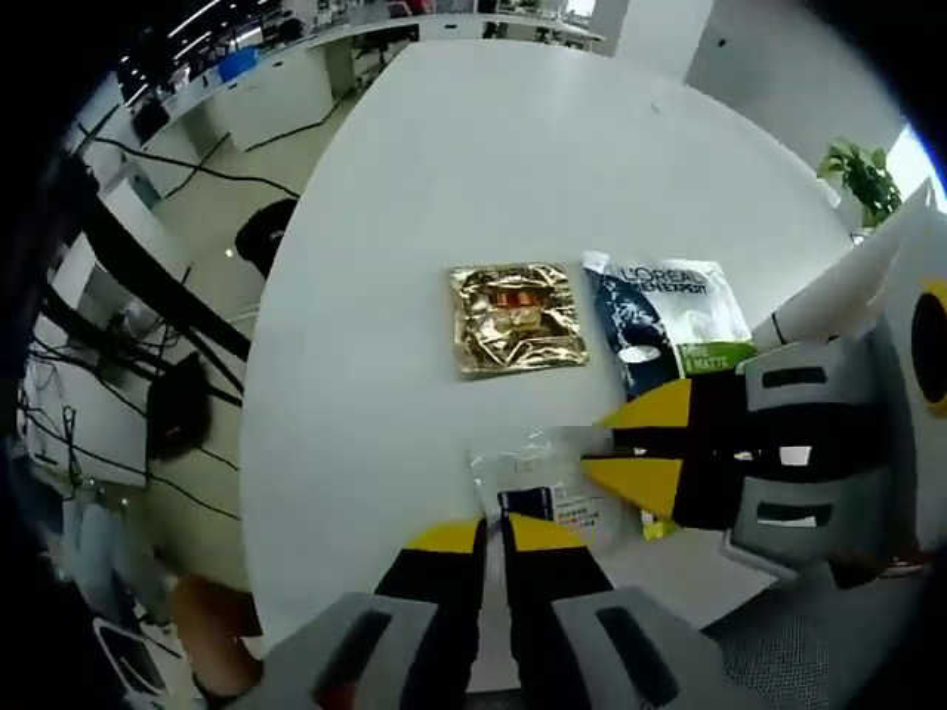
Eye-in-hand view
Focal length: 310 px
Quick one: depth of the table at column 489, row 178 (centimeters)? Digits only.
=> 19.4
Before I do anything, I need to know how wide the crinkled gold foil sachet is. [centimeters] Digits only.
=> 6.3
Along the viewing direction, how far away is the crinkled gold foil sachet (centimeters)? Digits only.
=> 15.3
